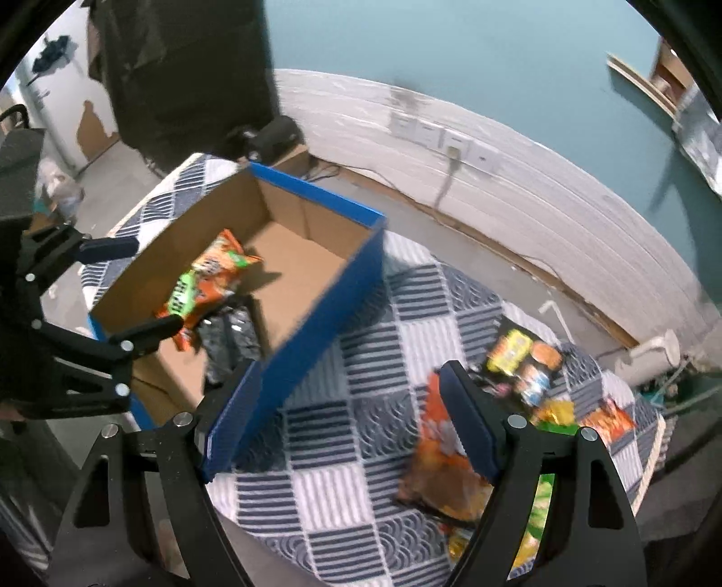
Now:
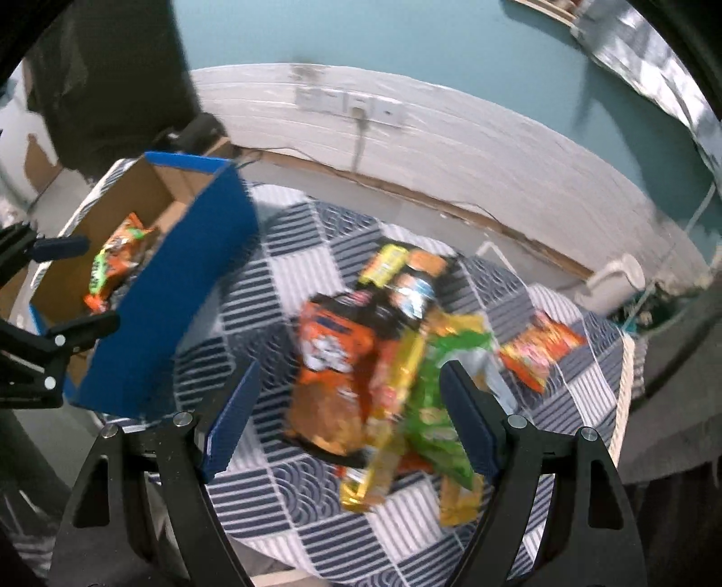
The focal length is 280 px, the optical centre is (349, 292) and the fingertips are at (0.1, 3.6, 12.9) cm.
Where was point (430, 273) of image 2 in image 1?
[549, 367]
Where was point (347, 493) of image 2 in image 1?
[454, 547]
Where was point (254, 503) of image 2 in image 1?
[356, 553]
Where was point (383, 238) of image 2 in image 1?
[503, 317]
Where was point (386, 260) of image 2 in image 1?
[513, 346]
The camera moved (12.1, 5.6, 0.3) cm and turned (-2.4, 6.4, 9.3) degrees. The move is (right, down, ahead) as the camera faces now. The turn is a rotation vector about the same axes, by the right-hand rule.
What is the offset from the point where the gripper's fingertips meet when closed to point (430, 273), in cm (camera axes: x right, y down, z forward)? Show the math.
Same point in image 1: (549, 367)
Lens distortion: too large to triangulate
Estimated depth ≈ 26.3 cm
Right of the camera ≈ 7.8 cm
Down from the camera ≈ -1.8 cm
Offset = (right, down, depth) - fingertips = (7.8, -1.8, 26.3) - (0.1, 3.6, 12.9) = (7.7, -5.4, 13.4) cm
Would closing now pinch that exact spot? no
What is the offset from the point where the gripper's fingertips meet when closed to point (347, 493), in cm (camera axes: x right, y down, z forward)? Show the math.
Same point in image 1: (454, 547)
Lens distortion: too large to triangulate
Estimated depth ≈ 18.5 cm
Right of the camera ≈ -0.2 cm
Down from the camera ≈ 16.4 cm
Offset = (right, down, depth) - fingertips = (-0.2, 16.4, 18.5) - (0.1, 3.6, 12.9) = (-0.3, 12.8, 5.6) cm
Would closing now pinch that exact spot? no
